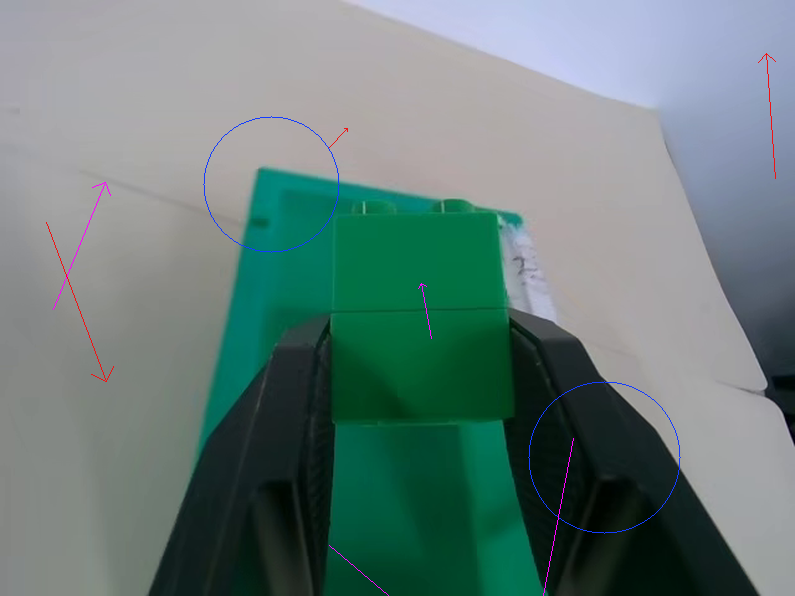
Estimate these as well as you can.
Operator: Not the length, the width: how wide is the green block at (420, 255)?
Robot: 0.7 inches.
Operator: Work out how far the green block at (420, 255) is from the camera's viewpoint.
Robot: 3.4 inches.
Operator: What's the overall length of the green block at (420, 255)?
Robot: 1.2 inches.
